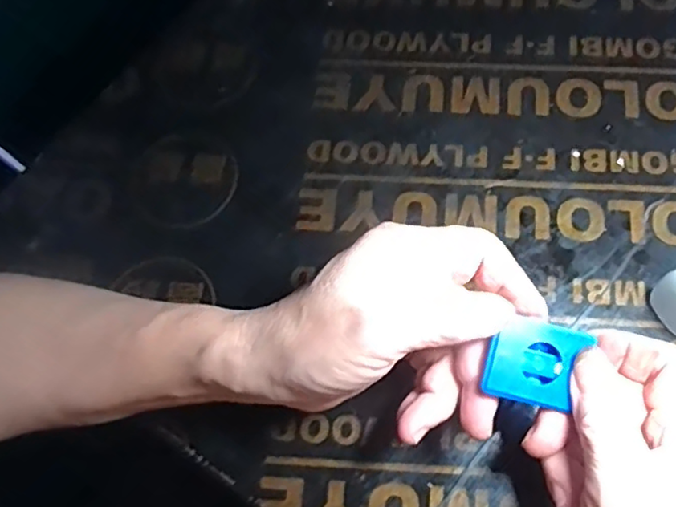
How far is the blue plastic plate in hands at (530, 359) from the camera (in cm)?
26.2
